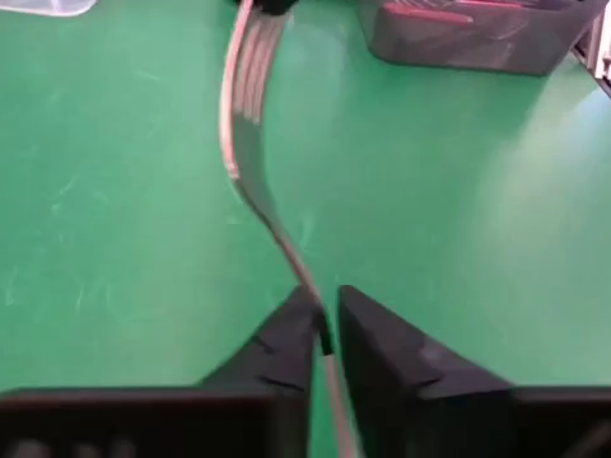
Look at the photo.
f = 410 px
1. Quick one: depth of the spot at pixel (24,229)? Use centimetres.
It's roughly 20.6 centimetres from the lens.
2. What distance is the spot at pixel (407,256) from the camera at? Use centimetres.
Roughly 22.9 centimetres.
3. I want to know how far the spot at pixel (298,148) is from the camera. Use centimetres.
27.8 centimetres or so.
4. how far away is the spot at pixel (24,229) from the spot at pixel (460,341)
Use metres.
The distance is about 0.225 metres.
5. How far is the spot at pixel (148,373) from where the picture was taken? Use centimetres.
Estimated at 16.8 centimetres.
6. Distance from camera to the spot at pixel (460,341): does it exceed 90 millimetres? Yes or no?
yes
